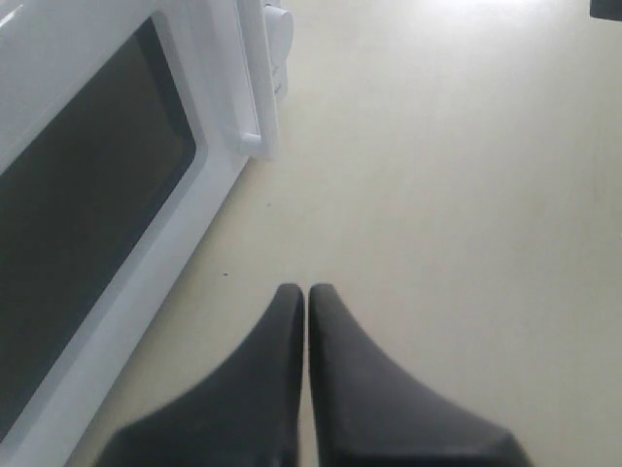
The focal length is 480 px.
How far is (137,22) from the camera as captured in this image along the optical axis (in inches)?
10.05

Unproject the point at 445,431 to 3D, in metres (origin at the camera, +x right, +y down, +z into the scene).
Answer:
(0.016, 0.025, 0.056)

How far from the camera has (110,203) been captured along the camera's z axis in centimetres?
29.0

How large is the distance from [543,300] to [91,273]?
1.041ft

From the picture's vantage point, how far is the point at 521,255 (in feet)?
1.26

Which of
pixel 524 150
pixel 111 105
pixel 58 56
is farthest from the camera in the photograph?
pixel 524 150

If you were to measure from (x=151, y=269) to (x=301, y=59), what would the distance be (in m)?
0.31

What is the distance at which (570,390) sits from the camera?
326 millimetres

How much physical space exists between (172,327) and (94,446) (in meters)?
0.09

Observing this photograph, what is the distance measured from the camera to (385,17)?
0.57 metres

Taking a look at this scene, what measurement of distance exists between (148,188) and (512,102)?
0.36 meters

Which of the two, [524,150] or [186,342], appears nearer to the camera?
[186,342]

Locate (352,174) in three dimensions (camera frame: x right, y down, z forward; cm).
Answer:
(4.0, -3.5, 44.3)

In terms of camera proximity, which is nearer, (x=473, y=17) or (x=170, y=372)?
(x=170, y=372)

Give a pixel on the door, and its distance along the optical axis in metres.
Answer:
(87,214), 0.273 metres

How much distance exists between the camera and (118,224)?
303 mm

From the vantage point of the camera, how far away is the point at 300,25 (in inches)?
22.67

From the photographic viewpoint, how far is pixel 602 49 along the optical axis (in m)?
0.52
